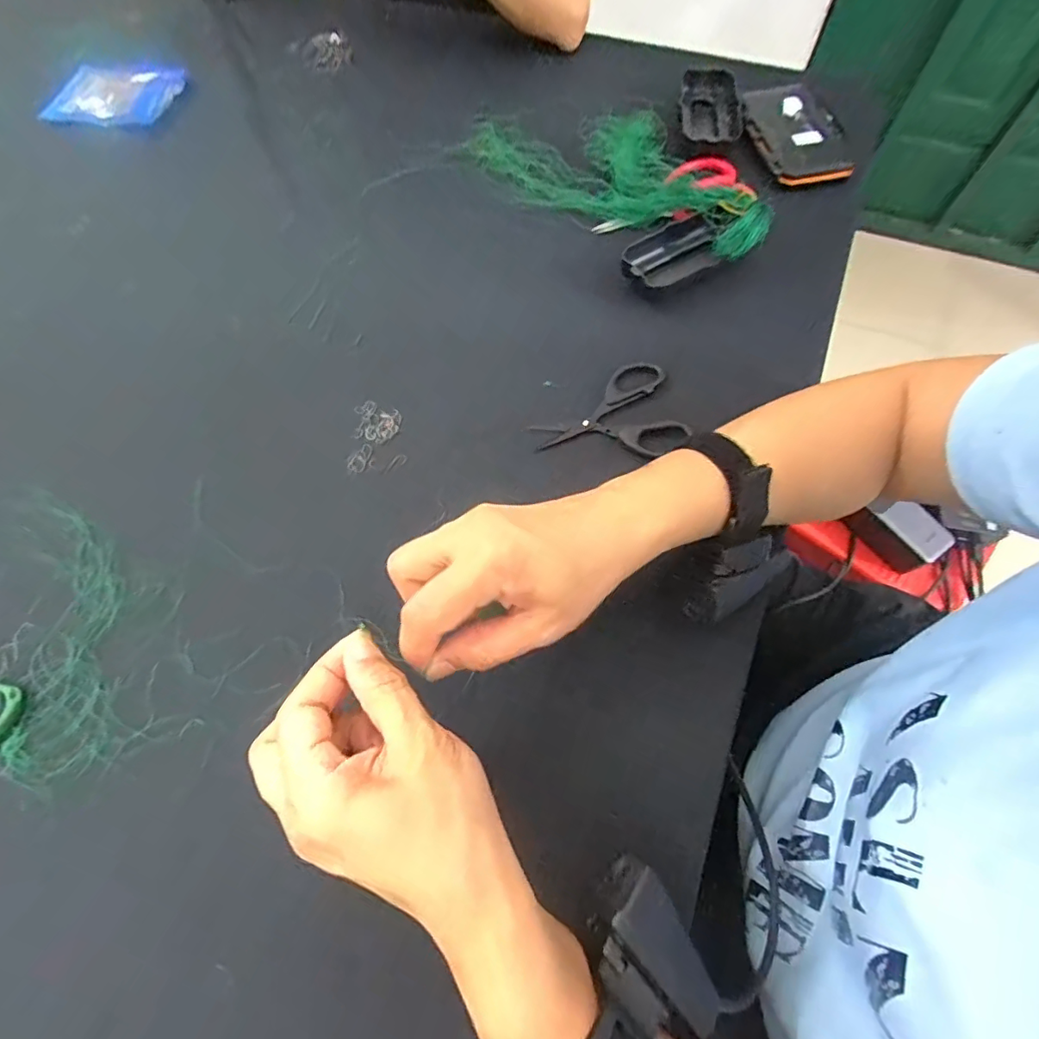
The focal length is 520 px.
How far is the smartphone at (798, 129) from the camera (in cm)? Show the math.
Edges: (788, 84), (806, 186)
True size across the view ≈ 9.8 cm
Size in pixels = √((806 − 788)² + (186 − 84)²) = 104 px
Distance from the camera = focal length × true size ÷ size in pixels = 520 × 9.8 ÷ 104 = 49.0 cm
